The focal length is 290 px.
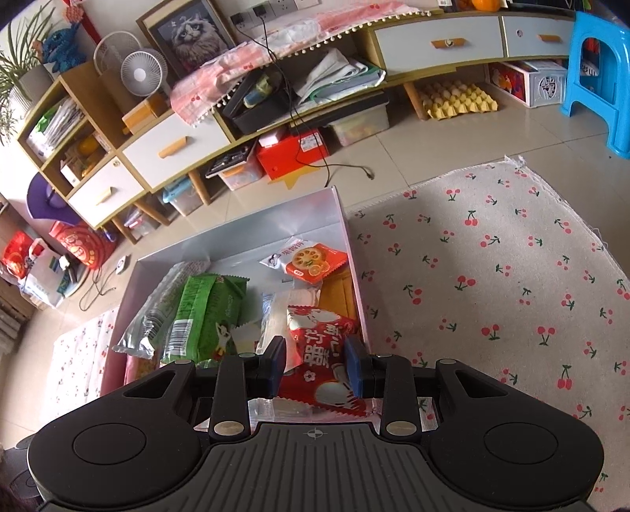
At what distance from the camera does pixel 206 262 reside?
30.8 centimetres

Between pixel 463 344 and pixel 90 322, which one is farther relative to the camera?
pixel 90 322

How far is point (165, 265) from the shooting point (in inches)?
12.19

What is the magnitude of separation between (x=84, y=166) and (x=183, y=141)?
1.704ft

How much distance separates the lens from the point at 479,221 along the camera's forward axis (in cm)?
22.4

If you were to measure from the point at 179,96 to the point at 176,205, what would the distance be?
1.463 ft

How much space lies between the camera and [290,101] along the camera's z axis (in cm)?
79.6

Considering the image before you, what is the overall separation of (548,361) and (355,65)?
3.031 feet

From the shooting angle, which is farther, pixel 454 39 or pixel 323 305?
pixel 454 39

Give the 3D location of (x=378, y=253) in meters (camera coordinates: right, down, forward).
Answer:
(0.053, -0.015, 0.247)

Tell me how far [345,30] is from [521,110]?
0.704 m

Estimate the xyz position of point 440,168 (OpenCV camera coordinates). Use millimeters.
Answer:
(349, -291, 741)

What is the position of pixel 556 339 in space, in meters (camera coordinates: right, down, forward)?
(0.164, 0.046, 0.147)

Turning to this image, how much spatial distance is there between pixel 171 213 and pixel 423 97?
1.121 metres

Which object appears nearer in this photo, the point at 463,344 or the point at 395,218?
the point at 463,344

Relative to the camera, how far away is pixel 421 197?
0.267 m

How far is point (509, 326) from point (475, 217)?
0.341 feet

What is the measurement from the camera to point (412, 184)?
738 millimetres

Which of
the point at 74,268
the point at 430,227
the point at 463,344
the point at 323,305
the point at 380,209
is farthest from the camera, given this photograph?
the point at 74,268

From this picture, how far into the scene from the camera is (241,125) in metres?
0.817

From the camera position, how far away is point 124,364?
0.786 ft

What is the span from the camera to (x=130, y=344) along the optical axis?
0.206 meters

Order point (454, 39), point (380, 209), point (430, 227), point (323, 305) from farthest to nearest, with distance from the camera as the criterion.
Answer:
point (454, 39) > point (380, 209) > point (430, 227) > point (323, 305)
